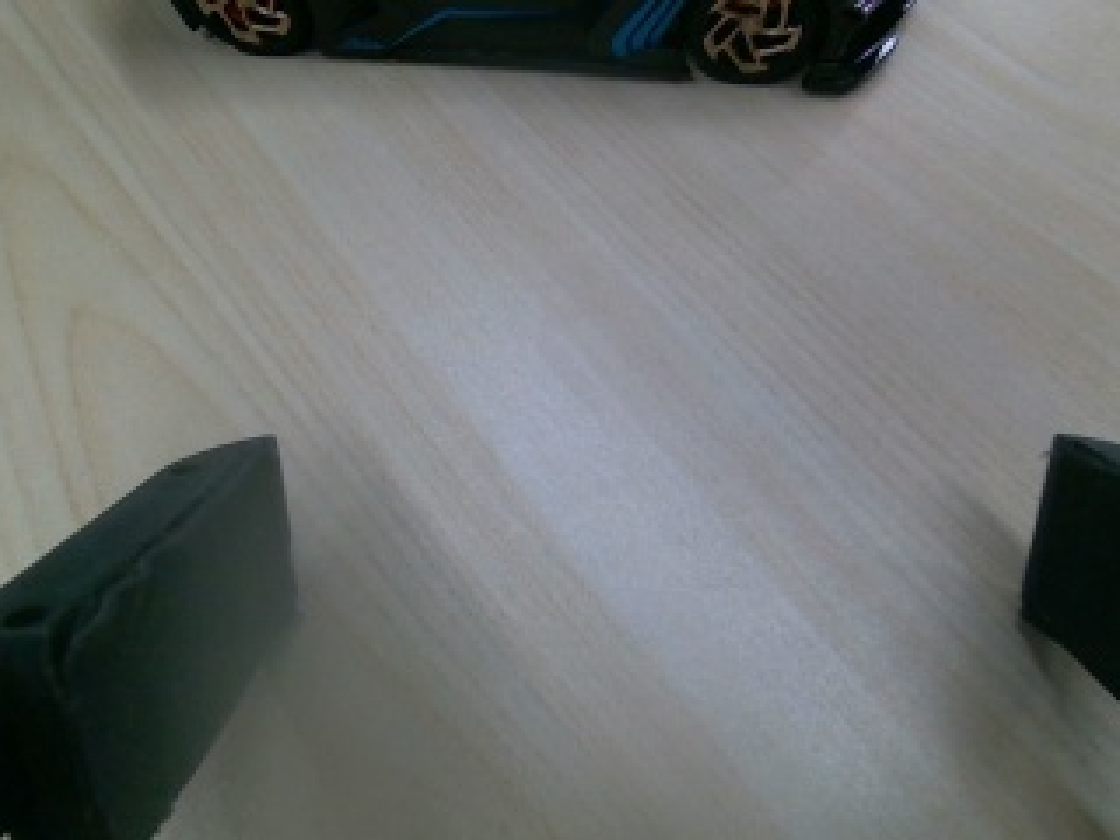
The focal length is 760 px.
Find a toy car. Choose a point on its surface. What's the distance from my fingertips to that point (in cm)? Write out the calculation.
Where the fingertips would meet: at (647, 463), depth ≈ 11.2 cm
Toy car: at (754, 43), depth ≈ 13.1 cm
Forward = object depth − fingertip depth = 13.1 − 11.2 = 1.9 cm
Right of the fingertips ≈ 2.0 cm
Down from the fingertips ≈ -7.1 cm
Total distance = √(forward² + right² + down²) = √(1.9² + 2.0² + (-7.1)²) = 7.6 cm
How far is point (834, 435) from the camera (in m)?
0.107
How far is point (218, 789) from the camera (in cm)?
8.8
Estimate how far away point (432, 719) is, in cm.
9.1
